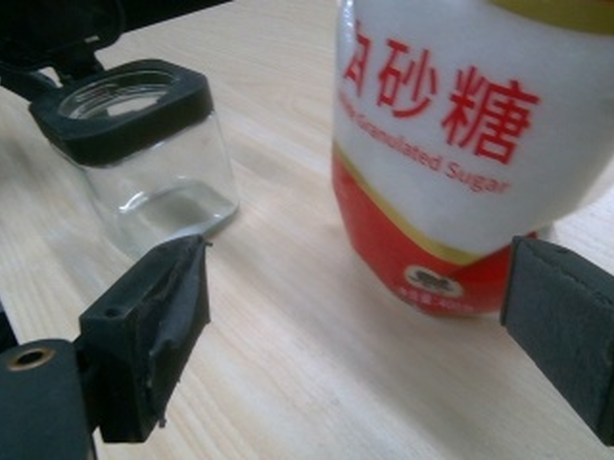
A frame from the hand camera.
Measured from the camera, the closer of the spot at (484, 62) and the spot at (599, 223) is the spot at (484, 62).
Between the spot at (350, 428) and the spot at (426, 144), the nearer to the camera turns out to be the spot at (426, 144).
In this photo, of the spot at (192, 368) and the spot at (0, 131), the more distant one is the spot at (0, 131).
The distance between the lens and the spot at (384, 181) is 14.5 cm.
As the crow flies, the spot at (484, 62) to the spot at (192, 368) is 16.2 cm.
